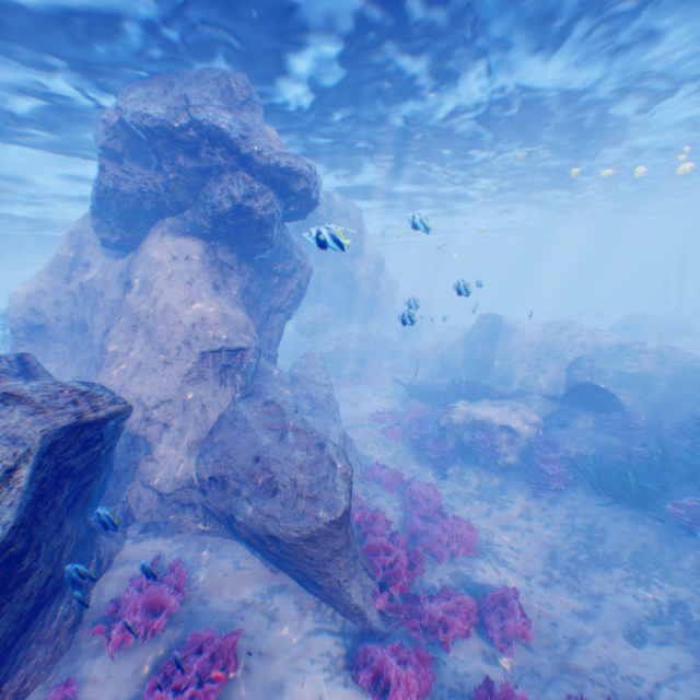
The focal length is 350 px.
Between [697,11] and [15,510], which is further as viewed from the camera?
[697,11]

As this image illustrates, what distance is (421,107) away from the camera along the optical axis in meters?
13.2

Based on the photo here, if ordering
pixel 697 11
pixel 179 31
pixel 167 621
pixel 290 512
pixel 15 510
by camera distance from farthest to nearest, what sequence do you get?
1. pixel 697 11
2. pixel 179 31
3. pixel 290 512
4. pixel 167 621
5. pixel 15 510

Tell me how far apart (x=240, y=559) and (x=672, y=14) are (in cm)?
1774

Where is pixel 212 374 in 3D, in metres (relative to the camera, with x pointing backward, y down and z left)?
(-9.36, 0.66, 3.67)

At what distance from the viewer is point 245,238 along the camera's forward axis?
10953mm

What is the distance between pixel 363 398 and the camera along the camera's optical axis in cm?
2238

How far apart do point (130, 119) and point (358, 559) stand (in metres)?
12.0

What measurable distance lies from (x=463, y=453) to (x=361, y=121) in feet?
47.0

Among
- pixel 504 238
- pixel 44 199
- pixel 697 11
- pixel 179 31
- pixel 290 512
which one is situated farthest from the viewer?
pixel 504 238

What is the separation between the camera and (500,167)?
21.2 m

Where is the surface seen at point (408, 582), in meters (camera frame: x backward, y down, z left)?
(-8.02, 5.32, -1.34)

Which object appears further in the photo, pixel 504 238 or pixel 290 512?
pixel 504 238

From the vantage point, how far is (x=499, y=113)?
14.1m

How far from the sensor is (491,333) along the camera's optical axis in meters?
21.5

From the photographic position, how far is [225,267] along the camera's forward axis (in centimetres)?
1095

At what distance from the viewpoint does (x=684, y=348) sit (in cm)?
2019

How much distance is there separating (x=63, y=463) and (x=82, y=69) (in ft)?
35.2

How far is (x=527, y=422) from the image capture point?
14.7 m

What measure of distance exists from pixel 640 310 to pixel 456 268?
26.8 metres

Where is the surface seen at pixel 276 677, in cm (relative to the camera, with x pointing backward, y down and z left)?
(-527, 494, 111)

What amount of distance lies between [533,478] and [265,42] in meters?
15.7

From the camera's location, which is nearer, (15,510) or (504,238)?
(15,510)
